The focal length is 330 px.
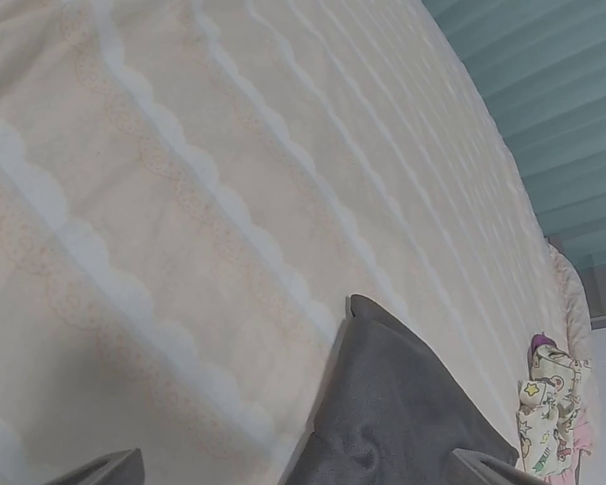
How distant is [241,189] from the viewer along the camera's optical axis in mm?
188

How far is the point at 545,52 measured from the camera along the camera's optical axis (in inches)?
43.54

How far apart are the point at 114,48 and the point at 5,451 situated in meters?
0.194

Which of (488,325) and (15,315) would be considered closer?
(15,315)

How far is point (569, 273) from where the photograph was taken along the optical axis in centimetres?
112.8

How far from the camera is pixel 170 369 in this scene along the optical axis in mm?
128

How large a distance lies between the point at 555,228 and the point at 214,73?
1.868m

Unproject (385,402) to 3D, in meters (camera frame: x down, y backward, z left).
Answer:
(0.094, -0.180, -0.050)

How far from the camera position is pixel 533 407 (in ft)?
1.397

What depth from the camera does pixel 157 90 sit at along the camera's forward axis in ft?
0.555

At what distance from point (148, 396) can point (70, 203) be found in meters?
0.086

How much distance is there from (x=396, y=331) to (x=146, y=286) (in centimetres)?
15.9

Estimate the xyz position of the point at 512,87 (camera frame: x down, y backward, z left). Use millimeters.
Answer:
(-690, -1249, -889)

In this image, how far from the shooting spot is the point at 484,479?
0.063 meters

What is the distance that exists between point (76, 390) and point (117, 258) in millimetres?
56

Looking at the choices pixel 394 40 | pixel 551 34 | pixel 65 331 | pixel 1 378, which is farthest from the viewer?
pixel 551 34

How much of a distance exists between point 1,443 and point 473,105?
104.9cm

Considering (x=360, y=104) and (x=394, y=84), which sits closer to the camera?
(x=360, y=104)

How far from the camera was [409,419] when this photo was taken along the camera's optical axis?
7.64 inches

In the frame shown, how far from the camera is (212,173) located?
0.585 ft

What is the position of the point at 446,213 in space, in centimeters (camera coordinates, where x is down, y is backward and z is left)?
(-4.0, -40.5, -18.0)

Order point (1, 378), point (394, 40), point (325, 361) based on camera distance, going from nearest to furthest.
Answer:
point (1, 378) < point (325, 361) < point (394, 40)

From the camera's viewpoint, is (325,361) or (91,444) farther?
(325,361)
